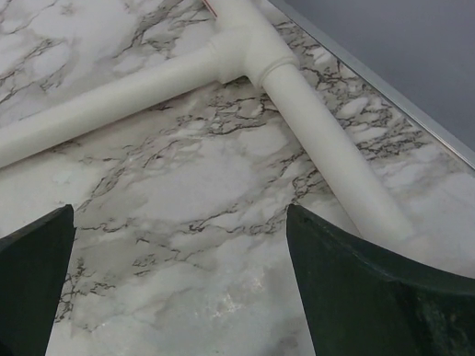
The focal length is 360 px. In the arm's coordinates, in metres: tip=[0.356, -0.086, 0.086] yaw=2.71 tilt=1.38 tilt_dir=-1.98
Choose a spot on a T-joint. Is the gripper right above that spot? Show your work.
T-joint: pixel (245, 48)
Spot straight below the gripper: (198, 261)
Offset right in the image ~ 0.037 m
Offset up in the image ~ 0.136 m
Image right, in the arm's axes = (cos(yaw), sin(yaw)) = (cos(2.71), sin(2.71)) = (-0.908, 0.418)
Image up, in the arm's axes = (-sin(yaw), cos(yaw)) = (-0.418, -0.908)
Move = offset right * image right + offset up * image up = 0.037 * (-0.908, 0.418) + 0.136 * (-0.418, -0.908) = (-0.090, -0.108) m
Goal = tip + move = (0.356, -0.086) + (-0.090, -0.108) = (0.266, -0.194) m
Distance to move = sqrt((-0.090)**2 + (-0.108)**2) = 0.141 m
Lined up (within 0.02 m)? 0.141 >= 0.02, so no
